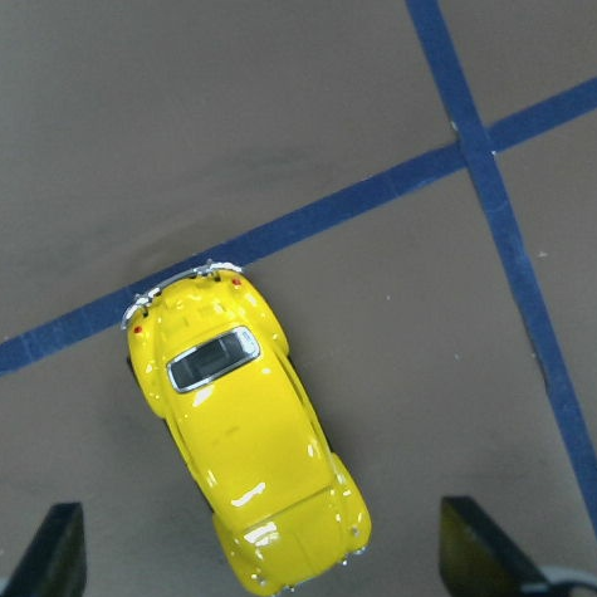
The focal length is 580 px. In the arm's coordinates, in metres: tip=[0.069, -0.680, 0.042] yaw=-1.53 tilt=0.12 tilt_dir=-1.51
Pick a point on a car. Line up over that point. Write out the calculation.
Car: pixel (210, 365)
Spot straight below the gripper: (254, 505)
Error right in the image ≈ -0.012 m
Error up in the image ≈ 0.041 m
Image right, in the arm's axes = (cos(yaw), sin(yaw)) = (cos(-1.53), sin(-1.53)) = (0.041, -0.999)
Image up, in the arm's axes = (-sin(yaw), cos(yaw)) = (0.999, 0.041)
Move = error right × image right + error up × image up = -0.012 × (0.041, -0.999) + 0.041 × (0.999, 0.041) = (0.040, 0.014) m
Target = tip + move = (0.069, -0.680) + (0.040, 0.014) = (0.109, -0.666) m
Length of the move = √(0.040² + 0.014²) = 0.042 m
Already lined up (within 0.02 m)? 0.042 ≥ 0.02, so no
